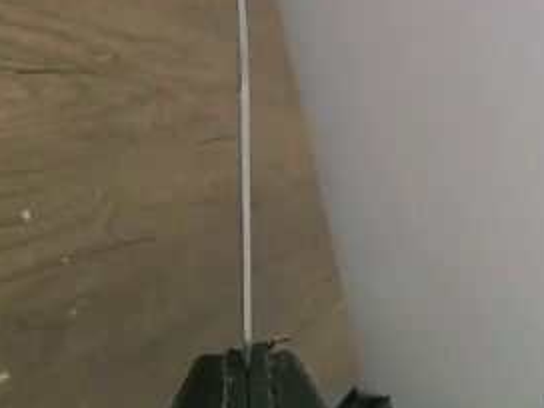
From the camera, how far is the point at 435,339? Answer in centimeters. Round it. About 82 cm from the camera.
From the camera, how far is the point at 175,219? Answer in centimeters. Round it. About 52 cm from the camera.
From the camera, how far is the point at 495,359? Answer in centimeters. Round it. About 81 cm from the camera.
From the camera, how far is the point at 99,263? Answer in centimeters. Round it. About 44 cm from the camera.
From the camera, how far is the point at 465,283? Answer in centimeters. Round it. About 81 cm from the camera.
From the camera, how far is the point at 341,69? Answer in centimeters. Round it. About 82 cm from the camera.
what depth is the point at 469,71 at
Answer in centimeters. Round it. The camera is 78 cm from the point at 469,71.
